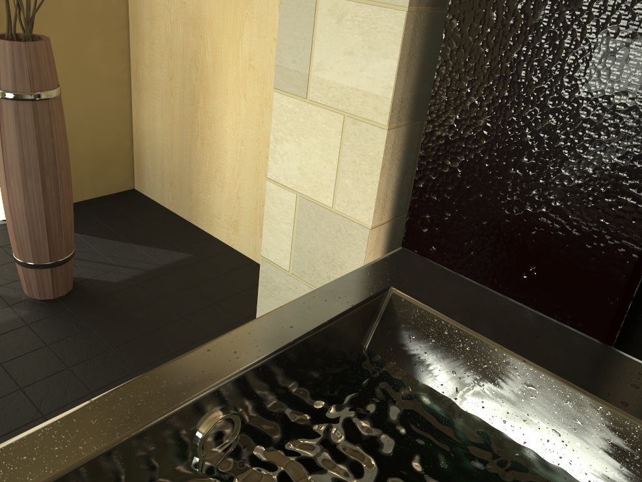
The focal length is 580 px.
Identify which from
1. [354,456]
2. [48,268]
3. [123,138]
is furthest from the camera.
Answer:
[123,138]

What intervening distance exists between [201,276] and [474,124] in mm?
1495

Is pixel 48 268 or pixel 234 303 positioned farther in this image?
pixel 234 303

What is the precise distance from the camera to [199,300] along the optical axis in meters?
2.37

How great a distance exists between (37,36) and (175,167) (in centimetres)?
106

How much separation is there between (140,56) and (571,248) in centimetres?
234

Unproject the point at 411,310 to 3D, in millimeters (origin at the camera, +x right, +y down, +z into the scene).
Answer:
(179, 137, 1139)

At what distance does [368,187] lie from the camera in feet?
5.56

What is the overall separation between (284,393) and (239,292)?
57.7 inches

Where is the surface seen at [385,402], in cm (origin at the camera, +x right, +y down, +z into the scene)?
(11, 29, 104)

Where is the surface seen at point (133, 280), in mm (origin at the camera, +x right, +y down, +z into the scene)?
(-796, 166, 2446)

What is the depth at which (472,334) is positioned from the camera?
1066 millimetres

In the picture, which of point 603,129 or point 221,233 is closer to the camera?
point 603,129

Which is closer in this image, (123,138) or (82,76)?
(82,76)

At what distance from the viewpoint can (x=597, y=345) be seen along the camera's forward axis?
1075mm

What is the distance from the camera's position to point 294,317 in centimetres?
104

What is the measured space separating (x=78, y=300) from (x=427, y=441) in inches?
68.2

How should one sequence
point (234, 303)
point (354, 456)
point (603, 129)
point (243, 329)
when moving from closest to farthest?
point (354, 456) < point (243, 329) < point (603, 129) < point (234, 303)

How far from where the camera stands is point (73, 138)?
2.89 meters

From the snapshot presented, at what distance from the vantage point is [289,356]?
98cm

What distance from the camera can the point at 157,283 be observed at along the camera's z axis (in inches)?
96.3

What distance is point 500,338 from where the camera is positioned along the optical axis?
1057 mm

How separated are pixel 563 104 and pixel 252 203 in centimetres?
158
